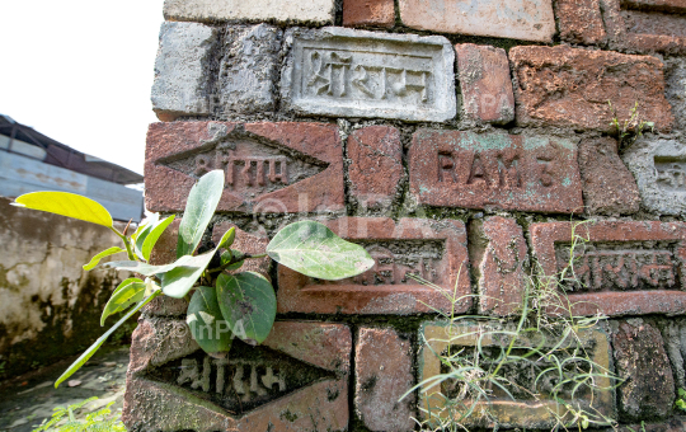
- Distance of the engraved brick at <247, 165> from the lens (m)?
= 0.507
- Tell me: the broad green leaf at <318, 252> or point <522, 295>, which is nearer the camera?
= broad green leaf at <318, 252>
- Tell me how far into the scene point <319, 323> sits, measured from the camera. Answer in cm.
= 46.9
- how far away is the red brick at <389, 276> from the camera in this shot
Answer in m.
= 0.496
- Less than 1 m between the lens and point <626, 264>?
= yes
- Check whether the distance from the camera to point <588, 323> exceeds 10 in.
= yes
